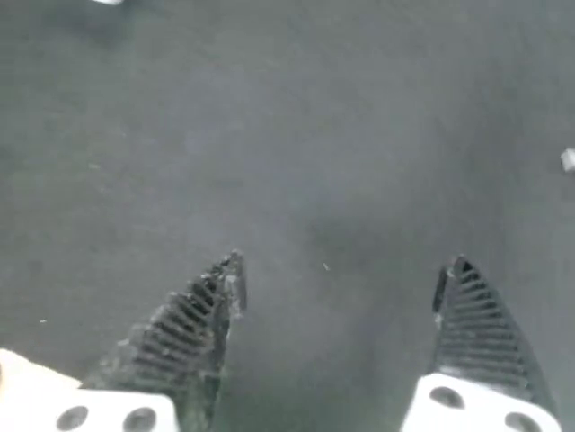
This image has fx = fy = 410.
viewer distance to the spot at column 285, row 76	6.0 inches
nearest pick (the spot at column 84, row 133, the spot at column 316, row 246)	the spot at column 84, row 133
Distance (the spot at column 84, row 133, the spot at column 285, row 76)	3.0 inches
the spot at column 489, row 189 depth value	7.2 inches
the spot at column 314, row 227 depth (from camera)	6.8 inches
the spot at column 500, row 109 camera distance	6.7 inches
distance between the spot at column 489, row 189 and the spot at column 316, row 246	3.2 inches
